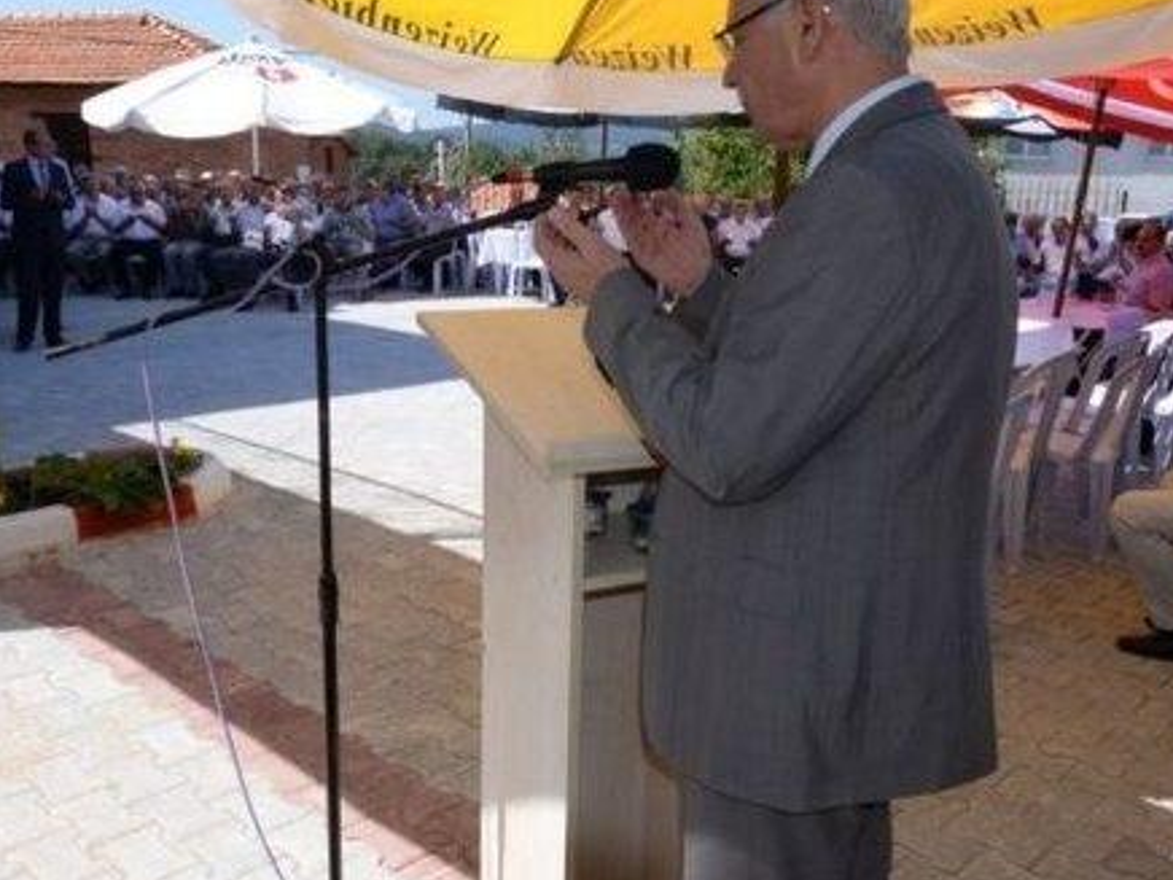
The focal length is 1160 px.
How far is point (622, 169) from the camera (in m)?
2.064
